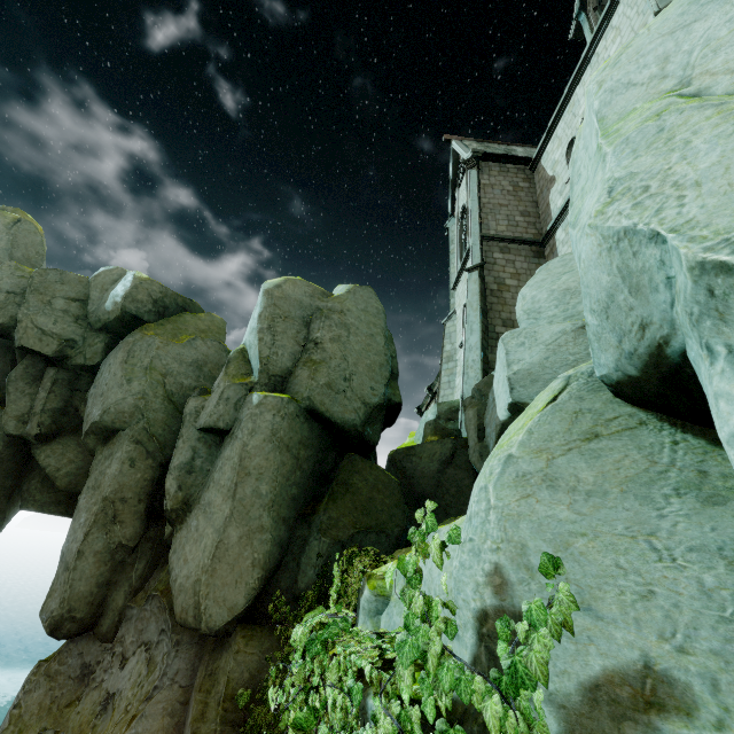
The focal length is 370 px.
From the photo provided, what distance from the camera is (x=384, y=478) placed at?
925cm

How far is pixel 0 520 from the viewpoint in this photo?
11.0 metres

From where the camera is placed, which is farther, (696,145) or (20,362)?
(20,362)

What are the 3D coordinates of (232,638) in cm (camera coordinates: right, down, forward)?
(-261, 525, 710)

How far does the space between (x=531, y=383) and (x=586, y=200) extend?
520 centimetres

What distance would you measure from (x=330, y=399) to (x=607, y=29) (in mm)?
17147

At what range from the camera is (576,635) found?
2010 mm

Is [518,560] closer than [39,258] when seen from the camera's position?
Yes

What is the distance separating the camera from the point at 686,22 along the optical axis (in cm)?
243

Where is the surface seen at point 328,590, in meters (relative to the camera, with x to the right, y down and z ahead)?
(-0.72, 4.17, 6.86)

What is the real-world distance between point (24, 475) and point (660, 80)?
1641 cm

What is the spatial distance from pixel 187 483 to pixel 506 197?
722 inches

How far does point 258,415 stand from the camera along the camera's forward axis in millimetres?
8133

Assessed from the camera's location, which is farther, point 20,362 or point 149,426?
point 20,362

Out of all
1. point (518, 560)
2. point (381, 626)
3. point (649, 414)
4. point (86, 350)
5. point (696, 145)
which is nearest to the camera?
point (696, 145)

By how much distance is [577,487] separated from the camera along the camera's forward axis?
2.39 metres

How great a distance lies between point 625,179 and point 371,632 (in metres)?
4.29

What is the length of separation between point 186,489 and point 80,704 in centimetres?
473

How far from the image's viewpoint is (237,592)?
7219 mm

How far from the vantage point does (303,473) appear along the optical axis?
8641mm

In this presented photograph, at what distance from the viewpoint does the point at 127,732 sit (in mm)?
6625

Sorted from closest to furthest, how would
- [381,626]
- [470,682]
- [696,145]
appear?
1. [696,145]
2. [470,682]
3. [381,626]

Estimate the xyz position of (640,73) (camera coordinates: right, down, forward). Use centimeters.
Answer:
(190, -204, 255)
